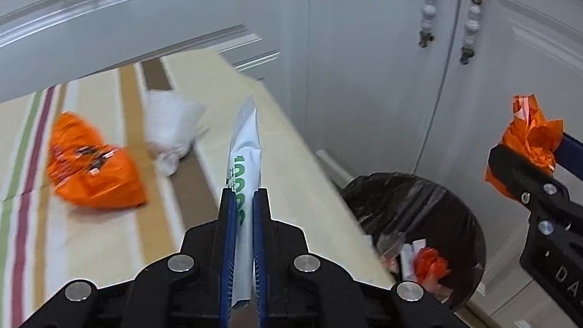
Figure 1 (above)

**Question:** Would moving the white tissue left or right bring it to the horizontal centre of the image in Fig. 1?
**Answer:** Right.

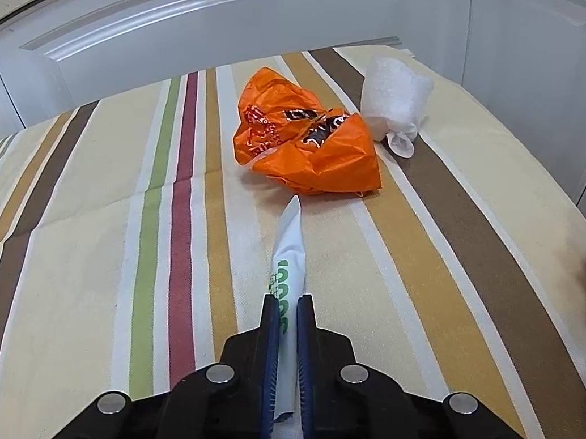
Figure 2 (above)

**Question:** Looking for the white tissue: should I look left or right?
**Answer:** Right.

